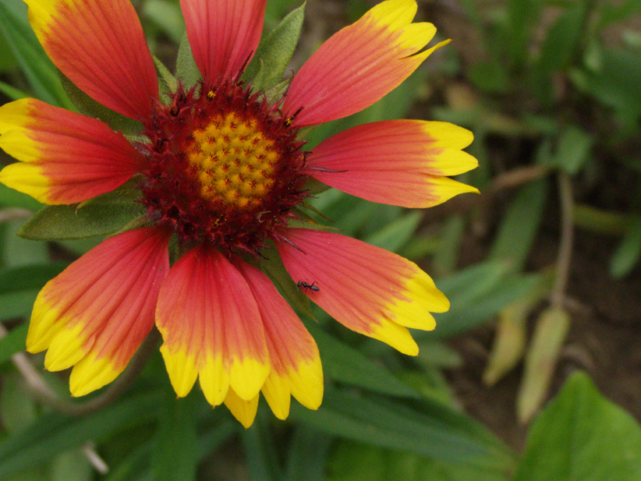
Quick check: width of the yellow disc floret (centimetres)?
1.1 cm.

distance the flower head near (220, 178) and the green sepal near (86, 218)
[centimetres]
1.9 cm.

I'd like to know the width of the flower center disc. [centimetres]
2.2 cm.

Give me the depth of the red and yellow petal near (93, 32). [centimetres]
12.3 cm.

